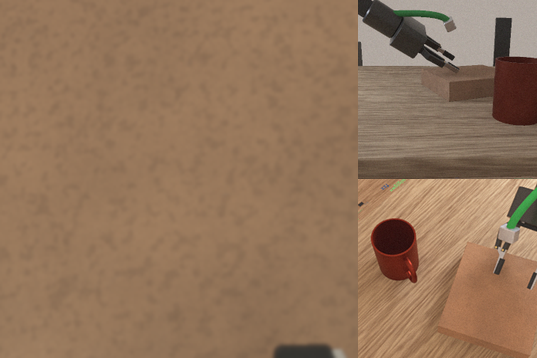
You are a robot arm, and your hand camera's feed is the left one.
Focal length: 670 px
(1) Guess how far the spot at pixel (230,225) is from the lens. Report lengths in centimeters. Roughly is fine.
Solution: ~11 centimeters
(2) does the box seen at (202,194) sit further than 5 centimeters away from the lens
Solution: Yes
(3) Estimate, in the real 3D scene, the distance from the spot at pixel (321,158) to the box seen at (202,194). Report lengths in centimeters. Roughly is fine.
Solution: ~2 centimeters
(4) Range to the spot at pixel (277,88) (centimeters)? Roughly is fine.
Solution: ~12 centimeters
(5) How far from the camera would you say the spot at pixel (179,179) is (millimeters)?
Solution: ~115 millimeters
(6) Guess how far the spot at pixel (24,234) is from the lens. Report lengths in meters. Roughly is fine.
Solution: ~0.12 meters
